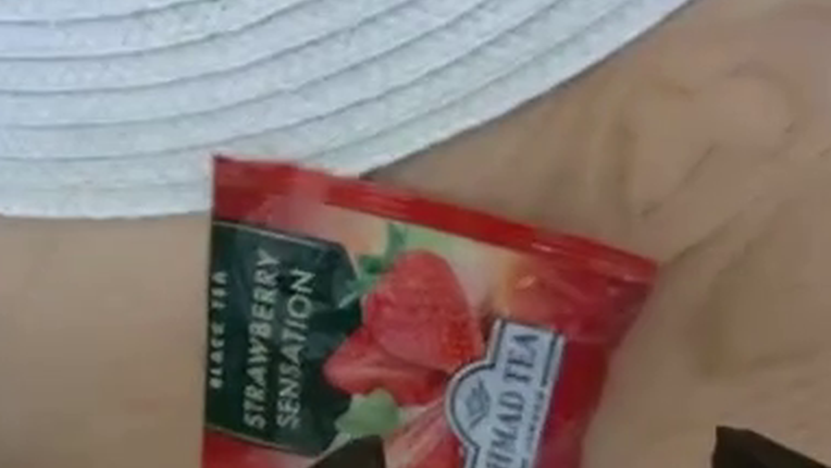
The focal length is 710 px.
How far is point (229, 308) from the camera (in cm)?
12.7
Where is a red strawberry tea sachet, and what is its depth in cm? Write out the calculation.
Position in the image: (420, 321)
Edges: (210, 306), (591, 414)
Apparent span = √((591 - 210)² + (414 - 306)²) = 396 px
True span ≈ 7.1 cm
Depth = focal length × true span / apparent span = 710 × 7.1 / 396 = 12.7 cm
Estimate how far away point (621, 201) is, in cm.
11.5
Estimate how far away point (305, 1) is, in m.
0.109
